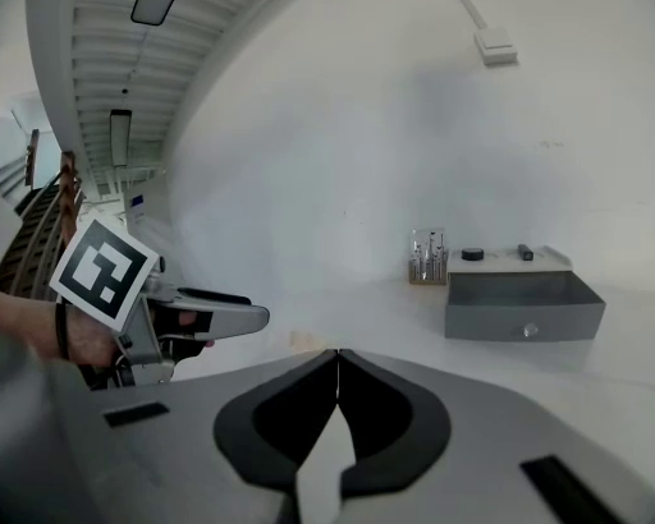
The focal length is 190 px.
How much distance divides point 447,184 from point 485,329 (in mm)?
352

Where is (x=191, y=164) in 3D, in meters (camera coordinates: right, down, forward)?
(-1.174, -0.821, 1.352)

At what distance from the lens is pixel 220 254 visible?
127.8 cm

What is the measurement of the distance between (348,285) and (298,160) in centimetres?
48.8

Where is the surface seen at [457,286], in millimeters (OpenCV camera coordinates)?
(253, 51, 332)

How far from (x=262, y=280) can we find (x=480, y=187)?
3.228 ft

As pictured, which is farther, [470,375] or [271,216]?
[271,216]

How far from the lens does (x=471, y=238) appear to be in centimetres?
40.2

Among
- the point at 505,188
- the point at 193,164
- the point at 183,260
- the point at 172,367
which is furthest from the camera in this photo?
the point at 183,260

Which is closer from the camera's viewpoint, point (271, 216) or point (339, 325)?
point (339, 325)

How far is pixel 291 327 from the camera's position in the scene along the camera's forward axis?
1.317 feet

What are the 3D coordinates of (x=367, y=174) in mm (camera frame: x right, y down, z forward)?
(117, -256, 524)

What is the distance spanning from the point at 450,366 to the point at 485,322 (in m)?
0.078

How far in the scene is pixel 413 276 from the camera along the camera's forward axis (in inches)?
19.29

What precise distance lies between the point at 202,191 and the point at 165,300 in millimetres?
1506

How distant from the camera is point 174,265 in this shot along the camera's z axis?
2268 millimetres

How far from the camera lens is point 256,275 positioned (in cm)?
102.7

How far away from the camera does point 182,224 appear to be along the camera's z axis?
1.798m

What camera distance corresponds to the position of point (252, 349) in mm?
344

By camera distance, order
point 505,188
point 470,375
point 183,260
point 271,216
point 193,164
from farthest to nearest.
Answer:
point 183,260 → point 193,164 → point 271,216 → point 505,188 → point 470,375

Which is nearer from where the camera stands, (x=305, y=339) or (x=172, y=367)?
(x=172, y=367)

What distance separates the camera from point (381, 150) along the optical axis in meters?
0.479

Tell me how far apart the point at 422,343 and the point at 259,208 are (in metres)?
0.853
